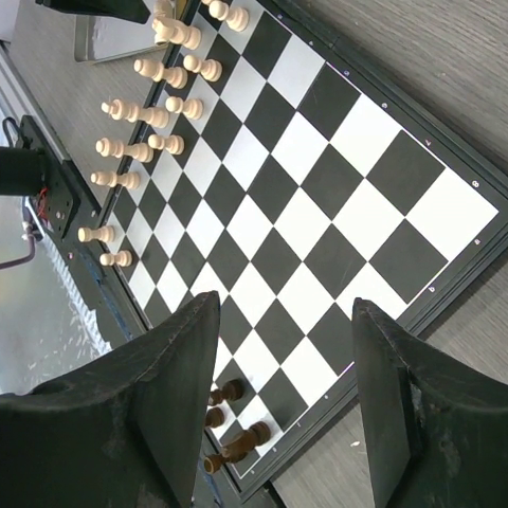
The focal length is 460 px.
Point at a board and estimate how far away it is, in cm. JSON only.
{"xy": [321, 203], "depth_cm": 29.5}
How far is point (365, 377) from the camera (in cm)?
11.6
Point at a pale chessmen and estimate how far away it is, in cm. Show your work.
Position in the image: (209, 68)
Edges: (183, 64), (220, 72)
Apparent size = √((220 − 183)² + (72 − 64)²) = 38 px
True size ≈ 2.8 cm
Distance = focal length × true size ÷ apparent size = 460 × 2.8 ÷ 38 = 33.9 cm
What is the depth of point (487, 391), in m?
0.073
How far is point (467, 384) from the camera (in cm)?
7.8
